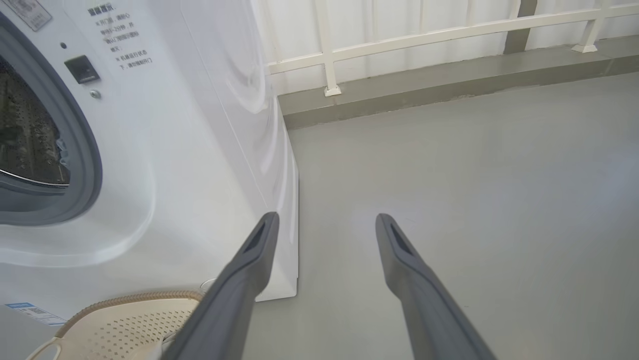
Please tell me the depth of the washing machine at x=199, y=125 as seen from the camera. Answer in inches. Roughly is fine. That's 9 in.
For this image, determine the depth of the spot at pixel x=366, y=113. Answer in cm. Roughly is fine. The camera is 100 cm from the spot at pixel x=366, y=113.
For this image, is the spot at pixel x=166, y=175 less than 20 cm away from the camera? No.
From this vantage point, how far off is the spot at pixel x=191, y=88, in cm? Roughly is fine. It's 21 cm away.
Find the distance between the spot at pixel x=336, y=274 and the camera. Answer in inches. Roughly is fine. Depth: 20 in.
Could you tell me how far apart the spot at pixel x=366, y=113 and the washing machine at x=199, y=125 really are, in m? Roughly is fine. It comes to 0.87 m.
